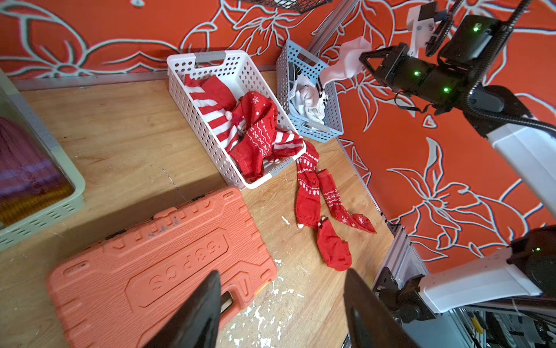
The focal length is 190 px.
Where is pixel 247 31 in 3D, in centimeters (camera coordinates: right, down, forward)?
(-9.1, -34.2, 52.1)

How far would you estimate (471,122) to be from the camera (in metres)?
0.33

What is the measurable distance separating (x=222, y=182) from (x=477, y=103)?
1.603 ft

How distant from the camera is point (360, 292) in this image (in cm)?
7.8

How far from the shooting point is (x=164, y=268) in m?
0.28

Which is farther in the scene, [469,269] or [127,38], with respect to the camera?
[469,269]

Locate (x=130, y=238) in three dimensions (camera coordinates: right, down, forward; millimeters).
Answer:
(-211, 92, 272)

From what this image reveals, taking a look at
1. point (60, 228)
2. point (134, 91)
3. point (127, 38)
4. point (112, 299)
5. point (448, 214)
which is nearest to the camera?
point (112, 299)

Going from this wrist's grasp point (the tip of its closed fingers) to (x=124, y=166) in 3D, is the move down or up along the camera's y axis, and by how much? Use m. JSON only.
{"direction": "up", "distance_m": 0.054}

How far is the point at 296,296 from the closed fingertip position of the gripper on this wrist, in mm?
404

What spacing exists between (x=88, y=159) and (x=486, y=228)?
1.01m

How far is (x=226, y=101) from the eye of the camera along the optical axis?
459 mm

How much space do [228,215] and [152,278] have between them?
0.446 ft

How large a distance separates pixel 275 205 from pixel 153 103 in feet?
1.13

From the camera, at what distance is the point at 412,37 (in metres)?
0.40

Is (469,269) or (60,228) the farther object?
(469,269)

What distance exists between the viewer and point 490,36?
11.55 inches

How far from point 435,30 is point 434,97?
0.12m

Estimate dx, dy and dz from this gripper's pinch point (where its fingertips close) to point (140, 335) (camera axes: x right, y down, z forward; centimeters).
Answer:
(-17.8, 14.8, 15.1)

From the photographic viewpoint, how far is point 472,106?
0.33 metres

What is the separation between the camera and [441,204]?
65.7 centimetres

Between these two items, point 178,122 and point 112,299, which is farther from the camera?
point 178,122

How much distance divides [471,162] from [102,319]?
0.86 metres

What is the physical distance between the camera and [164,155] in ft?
1.28

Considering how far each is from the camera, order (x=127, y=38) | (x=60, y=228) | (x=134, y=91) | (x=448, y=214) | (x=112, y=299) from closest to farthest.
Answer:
(x=112, y=299) < (x=60, y=228) < (x=127, y=38) < (x=134, y=91) < (x=448, y=214)

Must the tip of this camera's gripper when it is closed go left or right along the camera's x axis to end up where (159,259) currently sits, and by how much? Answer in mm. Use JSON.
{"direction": "left", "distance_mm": 176}

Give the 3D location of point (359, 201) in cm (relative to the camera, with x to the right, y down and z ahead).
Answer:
(27.4, 10.7, 68.1)
